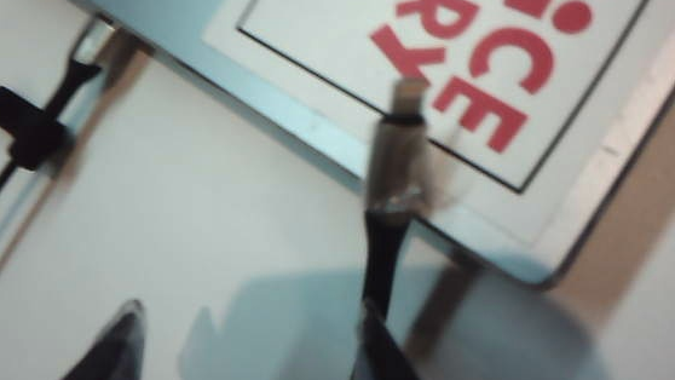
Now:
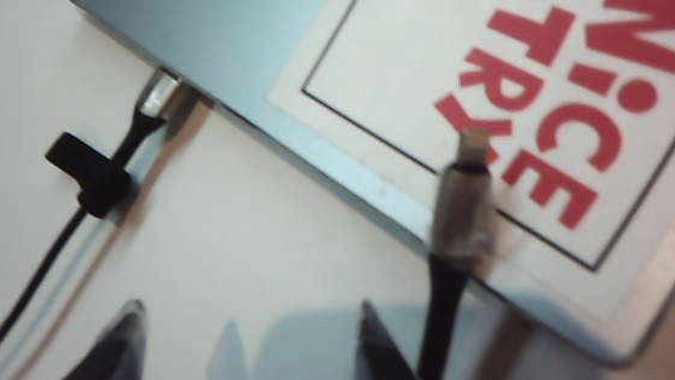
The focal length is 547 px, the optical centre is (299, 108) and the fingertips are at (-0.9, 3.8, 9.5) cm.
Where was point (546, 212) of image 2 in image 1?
[475, 137]
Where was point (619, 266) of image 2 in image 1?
[547, 188]
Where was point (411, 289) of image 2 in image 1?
[353, 240]
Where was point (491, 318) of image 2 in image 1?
[432, 259]
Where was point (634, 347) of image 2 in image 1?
[558, 266]
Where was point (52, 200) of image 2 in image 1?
out of view
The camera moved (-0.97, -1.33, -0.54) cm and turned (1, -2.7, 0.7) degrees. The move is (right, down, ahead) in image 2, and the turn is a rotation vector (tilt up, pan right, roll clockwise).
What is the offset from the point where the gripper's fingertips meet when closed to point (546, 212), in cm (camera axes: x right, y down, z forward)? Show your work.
Match in image 1: (475, 137)
Lens distortion: small
With the camera's turn undone = (475, 137) rotated by (-1, 2.7, -0.7) degrees = (505, 145)
Parallax in y = 145 - 212 = -67 px
Pixels from centre = 145 - 108 = 37 px
Depth = (focal length * move down - pixels from centre * move ahead) / parallax = (547 * (-1.33) - 37 * (-0.54)) / (-67) = (-727.51 - (-19.98)) / (-67) = -707.53 / (-67) = 10.6 cm
Right of the camera = (x - centre x) * depth / focal length = (546 - 299) * 10.6 / 547 = 4.8 cm
Down from the camera = (y - centre y) * depth / focal length = (212 - 108) * 10.6 / 547 = 2.0 cm
Offset = (right, down, depth) - fingertips = (4.8, 2.0, 10.6) - (-0.9, 3.8, 9.5) = (5.7, -1.8, 1.1) cm
Would the fingertips close on that exact spot? no
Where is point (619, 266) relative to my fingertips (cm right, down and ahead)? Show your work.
Match in image 1: (547, 188)
Lens distortion: small
With the camera's turn undone = (547, 188) rotated by (-1, 2.7, -0.7) degrees = (581, 196)
Parallax in y = 196 - 266 = -70 px
Pixels from centre = 196 - 108 = 88 px
Depth = (focal length * move down - pixels from centre * move ahead) / parallax = (547 * (-1.33) - 88 * (-0.54)) / (-70) = (-727.51 - (-47.52)) / (-70) = -679.99 / (-70) = 9.7 cm
Right of the camera = (x - centre x) * depth / focal length = (619 - 299) * 9.7 / 547 = 5.7 cm
Down from the camera = (y - centre y) * depth / focal length = (266 - 108) * 9.7 / 547 = 2.8 cm
Offset = (right, down, depth) - fingertips = (5.7, 2.8, 9.7) - (-0.9, 3.8, 9.5) = (6.6, -1.0, 0.2) cm
Would the fingertips close on that exact spot? no
